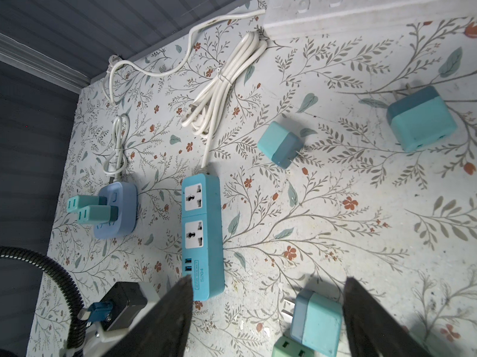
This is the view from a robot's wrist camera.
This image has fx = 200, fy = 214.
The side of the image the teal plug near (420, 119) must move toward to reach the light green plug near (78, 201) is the left.
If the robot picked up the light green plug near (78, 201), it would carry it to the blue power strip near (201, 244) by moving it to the right in the frame.
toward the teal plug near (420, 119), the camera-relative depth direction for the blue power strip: closer
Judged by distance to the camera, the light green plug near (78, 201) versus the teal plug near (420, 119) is farther.
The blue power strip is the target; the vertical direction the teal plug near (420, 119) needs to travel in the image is down.
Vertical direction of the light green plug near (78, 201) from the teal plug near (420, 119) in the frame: down
